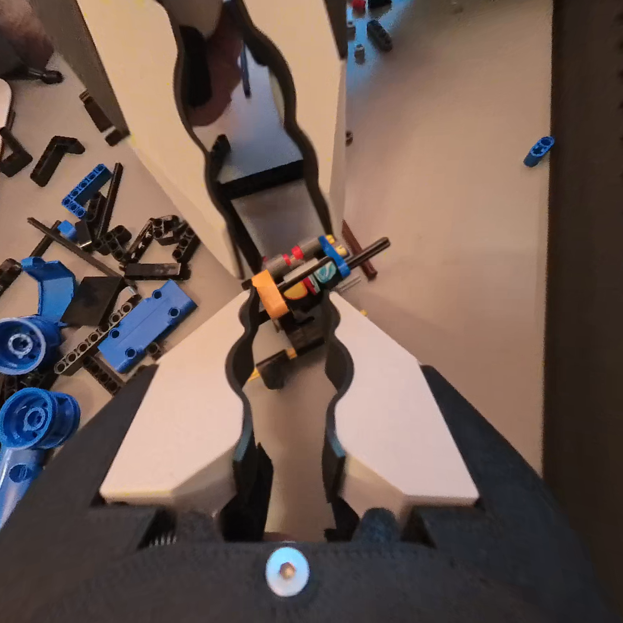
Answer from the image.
Question: closer one? the blue panel seen at (x=145, y=324) / the spot at (x=175, y=379)
Answer: spot at (x=175, y=379)

Question: Tell me the distance from the camera to the small blue connector seen at (x=539, y=150). Use inches. Just the number.
Answer: 8.1

Question: Would the spot at (x=64, y=106) be farther from the viewpoint than the spot at (x=187, y=163)? Yes or no?
Answer: Yes

